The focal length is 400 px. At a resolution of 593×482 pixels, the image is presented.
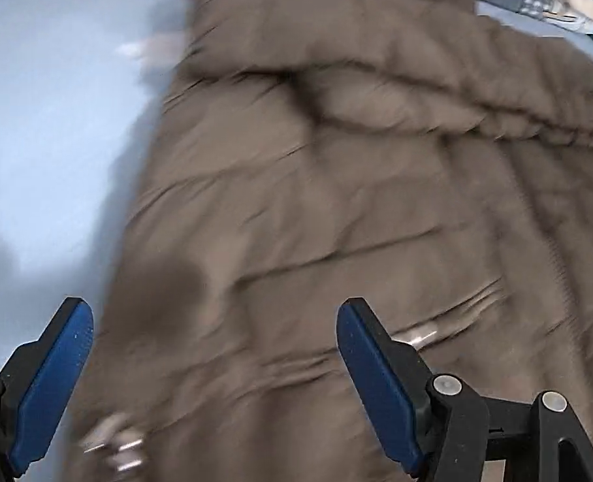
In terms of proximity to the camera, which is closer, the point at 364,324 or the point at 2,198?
the point at 364,324

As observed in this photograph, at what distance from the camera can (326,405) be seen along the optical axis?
6.09 inches

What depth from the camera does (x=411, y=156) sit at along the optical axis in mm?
233

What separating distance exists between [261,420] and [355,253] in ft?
0.294

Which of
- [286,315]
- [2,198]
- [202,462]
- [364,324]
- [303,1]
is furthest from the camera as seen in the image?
[303,1]

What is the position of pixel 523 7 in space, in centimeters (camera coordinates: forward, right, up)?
(57.4, 45.2, 40.6)

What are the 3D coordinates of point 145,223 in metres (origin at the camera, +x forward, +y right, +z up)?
(0.182, -0.071, 0.008)

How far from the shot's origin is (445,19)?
0.920ft

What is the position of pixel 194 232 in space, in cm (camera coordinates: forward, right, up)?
(18.3, -4.7, 0.4)

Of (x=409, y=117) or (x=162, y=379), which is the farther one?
(x=409, y=117)

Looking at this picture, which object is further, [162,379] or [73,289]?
[73,289]

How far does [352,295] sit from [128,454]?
11.7 centimetres

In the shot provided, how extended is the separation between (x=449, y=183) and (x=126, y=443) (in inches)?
8.49

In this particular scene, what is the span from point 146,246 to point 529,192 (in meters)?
0.246

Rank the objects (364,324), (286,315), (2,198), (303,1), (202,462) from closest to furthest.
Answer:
(364,324) < (202,462) < (286,315) < (2,198) < (303,1)

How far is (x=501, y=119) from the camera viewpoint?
255 mm

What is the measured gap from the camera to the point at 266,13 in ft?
0.813

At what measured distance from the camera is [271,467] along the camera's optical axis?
0.138 m

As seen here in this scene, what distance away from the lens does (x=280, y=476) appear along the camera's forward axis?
0.447 ft

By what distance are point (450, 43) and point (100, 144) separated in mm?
261

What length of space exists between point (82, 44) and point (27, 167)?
0.168 metres

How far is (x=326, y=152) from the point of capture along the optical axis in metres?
0.226

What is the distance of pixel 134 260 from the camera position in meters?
0.170
